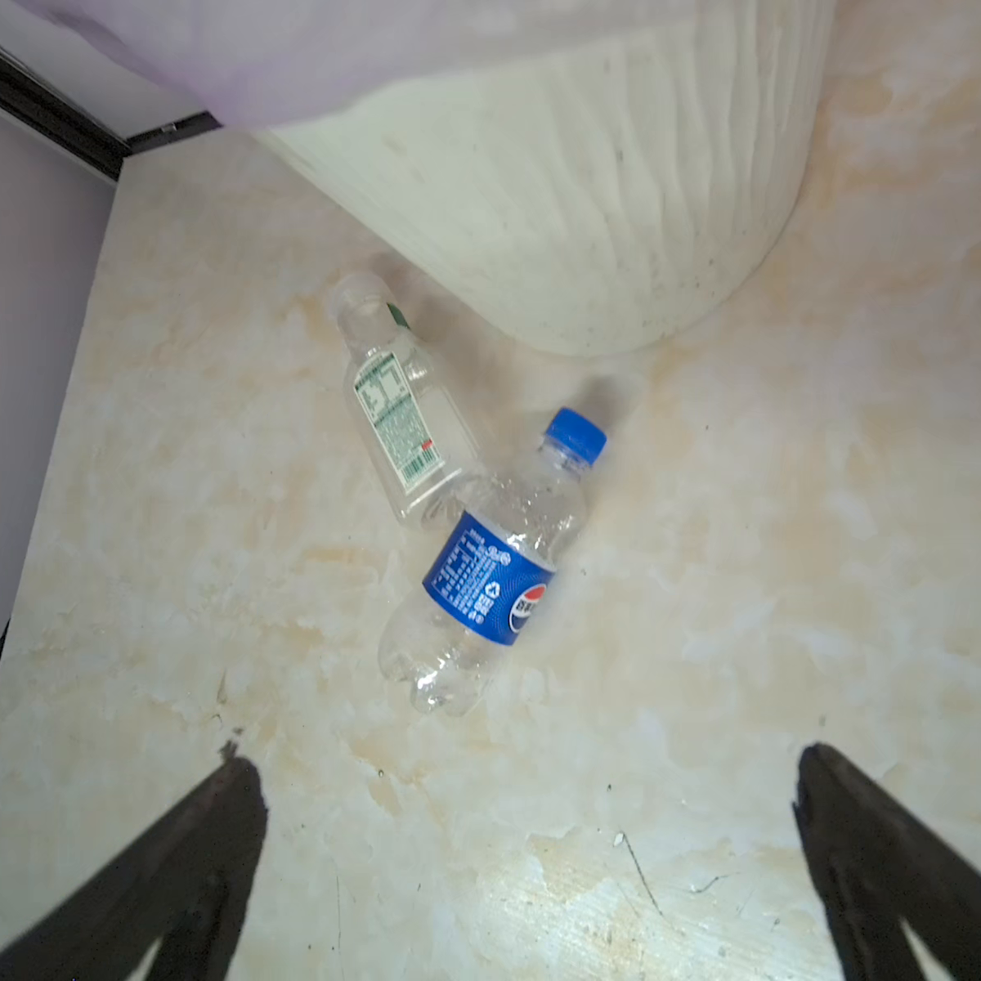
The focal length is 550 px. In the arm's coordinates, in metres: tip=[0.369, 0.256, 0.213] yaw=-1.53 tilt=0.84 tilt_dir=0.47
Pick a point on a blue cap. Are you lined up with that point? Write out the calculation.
Blue cap: pixel (570, 427)
Spot straight below the gripper: (693, 684)
Offset right in the image: about -0.044 m
Offset up in the image: about 0.118 m
Image right, in the arm's axes = (cos(yaw), sin(yaw)) = (cos(-1.53), sin(-1.53)) = (0.041, -0.999)
Image up, in the arm's axes = (-sin(yaw), cos(yaw)) = (0.999, 0.041)
Move = offset right * image right + offset up * image up = -0.044 * (0.041, -0.999) + 0.118 * (0.999, 0.041) = (0.116, 0.049) m
New position = tip + move = (0.369, 0.256) + (0.116, 0.049) = (0.485, 0.305) m
Length of the move = sqrt(0.116^2 + 0.049^2) = 0.126 m
Lined up (within 0.02 m)? 0.126 >= 0.02, so no
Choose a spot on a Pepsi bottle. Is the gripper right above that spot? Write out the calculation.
Pepsi bottle: pixel (461, 618)
Spot straight below the gripper: (693, 684)
Offset right in the image: about -0.095 m
Offset up in the image: about 0.030 m
Image right, in the arm's axes = (cos(yaw), sin(yaw)) = (cos(-1.53), sin(-1.53)) = (0.041, -0.999)
Image up, in the arm's axes = (-sin(yaw), cos(yaw)) = (0.999, 0.041)
Move = offset right * image right + offset up * image up = -0.095 * (0.041, -0.999) + 0.030 * (0.999, 0.041) = (0.026, 0.096) m
New position = tip + move = (0.369, 0.256) + (0.026, 0.096) = (0.395, 0.352) m
Length of the move = sqrt(0.026^2 + 0.096^2) = 0.099 m
Lined up (within 0.02 m)? 0.099 >= 0.02, so no
